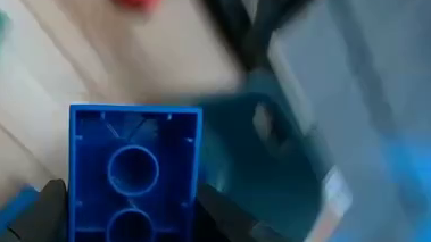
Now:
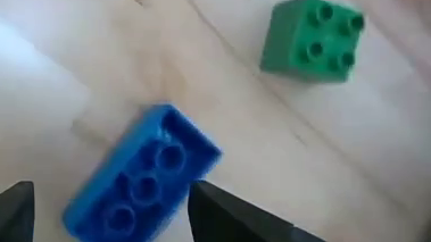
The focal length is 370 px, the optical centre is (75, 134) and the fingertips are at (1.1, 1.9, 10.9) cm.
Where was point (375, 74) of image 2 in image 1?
[36, 66]
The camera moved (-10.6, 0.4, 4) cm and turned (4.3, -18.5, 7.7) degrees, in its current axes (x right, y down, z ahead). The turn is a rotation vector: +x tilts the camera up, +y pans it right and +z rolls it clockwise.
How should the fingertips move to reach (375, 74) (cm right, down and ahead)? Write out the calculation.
Same point in image 1: (36, 66)
Lens distortion: small
With the camera's turn undone = (36, 66) rotated by (-4.3, 18.5, -7.7) degrees = (149, 91)
Parallax in x = 149 - 375 = -226 px
Pixels from centre = 149 - 75 = 74 px
Depth = (focal length · move right - pixels from centre · move ahead) / parallax = (370 · (-10.6) - 74 · 4) / (-226) = (-3922 - 296) / (-226) = -4218 / (-226) = 18.7 cm
Right of the camera ≈ 15.4 cm
Down from the camera ≈ -3.1 cm
Offset = (right, down, depth) - fingertips = (15.4, -3.1, 18.7) - (1.1, 1.9, 10.9) = (14.3, -5.0, 7.8) cm
Is that point where the fingertips would close? no
